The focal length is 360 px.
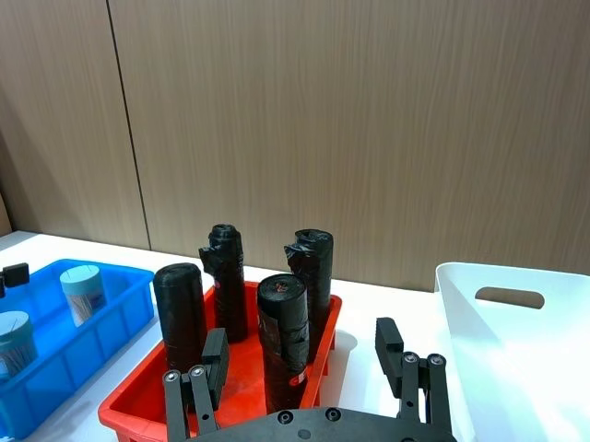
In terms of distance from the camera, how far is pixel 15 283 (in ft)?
1.05

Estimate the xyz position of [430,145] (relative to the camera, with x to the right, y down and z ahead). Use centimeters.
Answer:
(19.8, -11.0, 52.3)

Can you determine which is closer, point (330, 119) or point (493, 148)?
point (493, 148)

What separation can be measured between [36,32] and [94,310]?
53.8 cm

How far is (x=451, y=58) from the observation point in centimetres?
47.5

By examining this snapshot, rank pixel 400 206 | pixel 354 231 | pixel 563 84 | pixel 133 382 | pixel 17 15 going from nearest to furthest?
1. pixel 133 382
2. pixel 563 84
3. pixel 400 206
4. pixel 354 231
5. pixel 17 15

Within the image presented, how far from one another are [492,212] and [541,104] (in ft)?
0.51

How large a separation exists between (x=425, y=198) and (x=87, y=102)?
2.105 ft

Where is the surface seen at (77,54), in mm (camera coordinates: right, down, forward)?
(-394, -306, 658)

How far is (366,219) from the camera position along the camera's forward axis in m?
0.60

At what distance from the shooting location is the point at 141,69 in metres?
0.63

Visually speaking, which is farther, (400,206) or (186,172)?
(186,172)

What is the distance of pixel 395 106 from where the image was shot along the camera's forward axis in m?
0.52

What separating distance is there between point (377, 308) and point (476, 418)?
0.695 ft

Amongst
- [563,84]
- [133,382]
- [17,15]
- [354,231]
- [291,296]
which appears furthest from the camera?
[17,15]

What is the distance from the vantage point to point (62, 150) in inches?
29.57

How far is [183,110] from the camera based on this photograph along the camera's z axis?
63.4cm

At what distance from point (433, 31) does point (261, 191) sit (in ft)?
1.16

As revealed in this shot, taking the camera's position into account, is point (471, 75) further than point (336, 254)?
No

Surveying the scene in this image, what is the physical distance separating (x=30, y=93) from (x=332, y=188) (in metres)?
0.64

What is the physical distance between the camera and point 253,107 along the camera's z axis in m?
0.59

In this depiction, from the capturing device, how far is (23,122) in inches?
29.69

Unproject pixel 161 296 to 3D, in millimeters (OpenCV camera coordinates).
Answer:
(-121, 69, 334)
